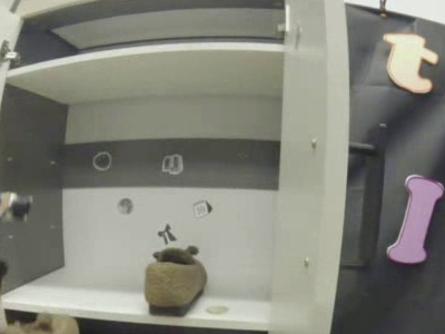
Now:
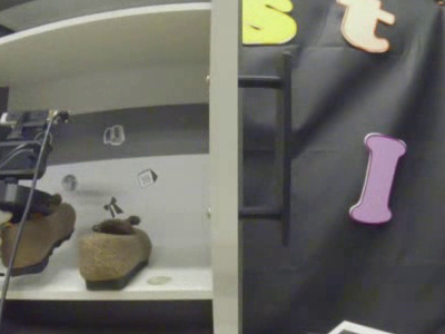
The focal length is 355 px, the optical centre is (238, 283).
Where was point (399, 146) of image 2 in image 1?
[438, 188]
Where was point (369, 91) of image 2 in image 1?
[412, 133]
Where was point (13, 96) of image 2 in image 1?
[73, 114]
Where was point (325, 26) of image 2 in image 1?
[371, 64]
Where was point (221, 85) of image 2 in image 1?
[335, 156]
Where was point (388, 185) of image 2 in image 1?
[425, 226]
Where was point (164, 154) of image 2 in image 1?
[220, 186]
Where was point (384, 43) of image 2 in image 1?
[427, 84]
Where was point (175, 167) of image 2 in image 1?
[230, 200]
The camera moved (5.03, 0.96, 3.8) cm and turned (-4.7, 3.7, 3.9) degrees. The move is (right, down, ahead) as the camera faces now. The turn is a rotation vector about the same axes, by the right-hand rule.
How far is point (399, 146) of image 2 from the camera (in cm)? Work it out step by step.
Match in image 1: (438, 188)
Lens distortion: too large to triangulate
Depth ≈ 86.5 cm
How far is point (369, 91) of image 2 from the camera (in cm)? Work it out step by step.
Match in image 1: (412, 133)
Lens distortion: too large to triangulate
Depth ≈ 82.3 cm
